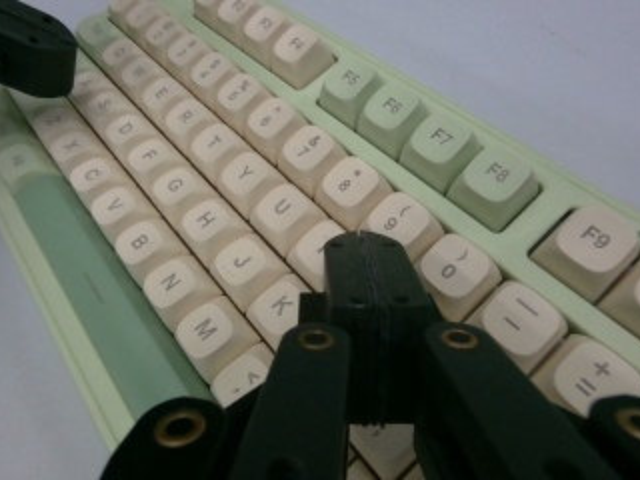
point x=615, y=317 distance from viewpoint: 3.9 inches
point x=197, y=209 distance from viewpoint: 5.3 inches
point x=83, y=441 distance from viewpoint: 5.2 inches
